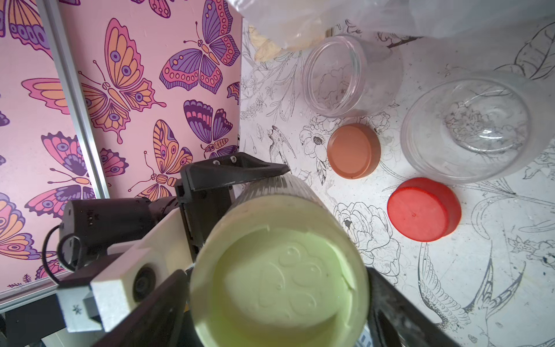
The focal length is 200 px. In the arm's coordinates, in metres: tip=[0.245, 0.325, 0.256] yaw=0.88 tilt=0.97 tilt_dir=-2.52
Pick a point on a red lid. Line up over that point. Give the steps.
Red lid: at (423, 204)
Going straight down, the gripper lands at: (273, 281)
Gap right in the image ≈ -0.009 m, ignoring height (the point only appears right of the landing spot because of the viewpoint)
Gap up in the image ≈ -0.019 m, ignoring height (the point only appears above the landing spot because of the viewpoint)
Image right, in the arm's axes = (cos(yaw), sin(yaw)) = (cos(0.88), sin(0.88)) = (0.637, 0.771)
Image up, in the arm's axes = (-sin(yaw), cos(yaw)) = (-0.771, 0.637)
Move = gap right * image right + gap up * image up = -0.009 * (0.637, 0.771) + (-0.019) * (-0.771, 0.637) = (0.009, -0.019) m
New position = tip + move = (0.245, 0.325) + (0.009, -0.019) = (0.254, 0.306) m
Length of the move = sqrt(0.009^2 + (-0.019)^2) = 0.021 m
Lined up before the move (within 0.02 m)? 0.021 >= 0.02, so no
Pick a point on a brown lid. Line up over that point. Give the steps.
Brown lid: at (353, 145)
Going straight down, the gripper lands at: (273, 281)
Gap right in the image ≈ -0.110 m, ignoring height (the point only appears right of the landing spot because of the viewpoint)
Gap up in the image ≈ 0.034 m
Image right, in the arm's axes = (cos(yaw), sin(yaw)) = (cos(0.88), sin(0.88)) = (0.637, 0.771)
Image up, in the arm's axes = (-sin(yaw), cos(yaw)) = (-0.771, 0.637)
Move = gap right * image right + gap up * image up = -0.110 * (0.637, 0.771) + 0.034 * (-0.771, 0.637) = (-0.096, -0.063) m
New position = tip + move = (0.245, 0.325) + (-0.096, -0.063) = (0.149, 0.262) m
Length of the move = sqrt((-0.096)^2 + (-0.063)^2) = 0.115 m
Lined up before the move (within 0.02 m)? 0.115 >= 0.02, so no
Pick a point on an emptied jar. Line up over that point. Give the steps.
Emptied jar: at (351, 75)
Going straight down, the gripper lands at: (273, 281)
Gap right in the image ≈ -0.066 m, ignoring height (the point only appears right of the landing spot because of the viewpoint)
Gap up in the image ≈ 0.111 m
Image right, in the arm's axes = (cos(yaw), sin(yaw)) = (cos(0.88), sin(0.88)) = (0.637, 0.771)
Image up, in the arm's axes = (-sin(yaw), cos(yaw)) = (-0.771, 0.637)
Move = gap right * image right + gap up * image up = -0.066 * (0.637, 0.771) + 0.111 * (-0.771, 0.637) = (-0.128, 0.020) m
New position = tip + move = (0.245, 0.325) + (-0.128, 0.020) = (0.117, 0.345) m
Length of the move = sqrt((-0.128)^2 + 0.020^2) = 0.130 m
Lined up before the move (within 0.02 m)? 0.130 >= 0.02, so no
